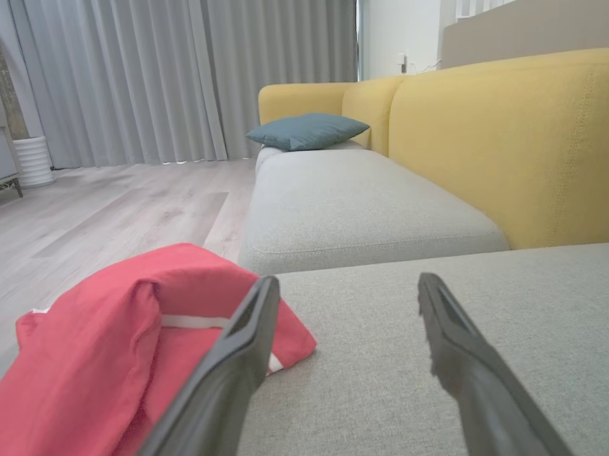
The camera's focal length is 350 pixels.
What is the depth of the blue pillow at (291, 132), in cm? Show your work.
Actual span ≈ 64.0 cm
Opposite edges: (246, 135), (367, 128)
Apparent span = √((367 - 246)² + (135 - 128)²) = 121 px
Depth = focal length · actual span / apparent span = 350 · 64.0 / 121 = 185.1 cm
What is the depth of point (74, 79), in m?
3.069
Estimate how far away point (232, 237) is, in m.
1.614
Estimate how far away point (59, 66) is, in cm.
300.9
